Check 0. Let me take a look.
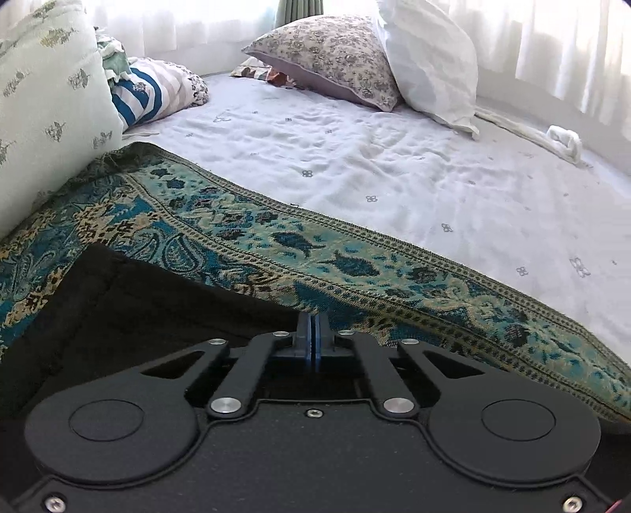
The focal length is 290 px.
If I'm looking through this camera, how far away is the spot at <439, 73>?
~0.483 m
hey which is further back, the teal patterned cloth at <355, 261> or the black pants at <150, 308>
the teal patterned cloth
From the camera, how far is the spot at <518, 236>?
~0.255 m
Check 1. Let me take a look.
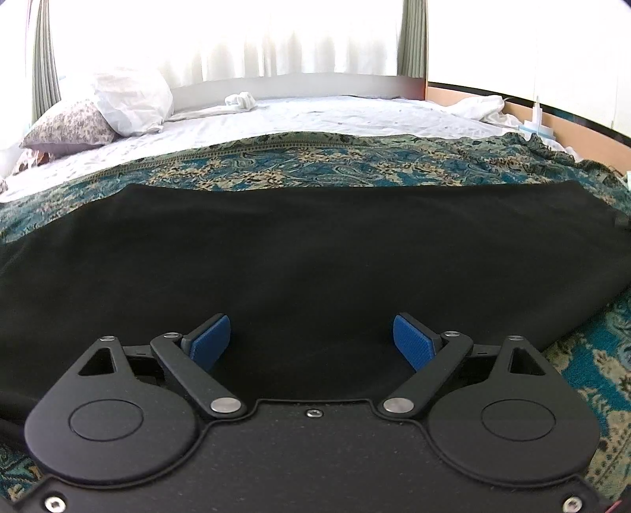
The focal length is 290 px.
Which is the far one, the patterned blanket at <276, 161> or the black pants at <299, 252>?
the patterned blanket
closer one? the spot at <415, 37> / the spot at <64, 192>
the spot at <64, 192>
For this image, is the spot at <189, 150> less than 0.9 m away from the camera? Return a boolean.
true
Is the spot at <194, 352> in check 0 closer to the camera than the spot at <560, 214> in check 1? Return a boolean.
true
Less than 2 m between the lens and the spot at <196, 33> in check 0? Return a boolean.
true
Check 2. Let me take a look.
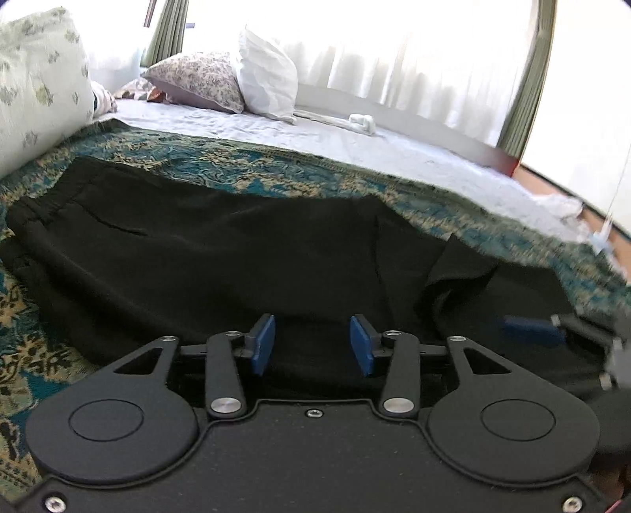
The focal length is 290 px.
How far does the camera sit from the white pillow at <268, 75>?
~0.876 m
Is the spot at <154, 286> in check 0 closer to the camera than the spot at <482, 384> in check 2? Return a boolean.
false
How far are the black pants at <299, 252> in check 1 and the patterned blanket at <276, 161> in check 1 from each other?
~0.246 m
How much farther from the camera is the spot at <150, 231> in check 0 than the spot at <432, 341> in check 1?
0.124 m
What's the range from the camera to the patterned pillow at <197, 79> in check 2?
~0.849 m
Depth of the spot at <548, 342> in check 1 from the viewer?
~0.129 m
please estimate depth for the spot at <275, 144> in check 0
~0.380 m
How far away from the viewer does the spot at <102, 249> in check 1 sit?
~0.201 m
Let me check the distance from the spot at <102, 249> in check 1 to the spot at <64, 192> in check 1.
~0.326 m
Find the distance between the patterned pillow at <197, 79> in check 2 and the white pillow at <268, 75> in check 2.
~0.252 m
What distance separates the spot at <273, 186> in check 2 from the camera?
~0.386 m
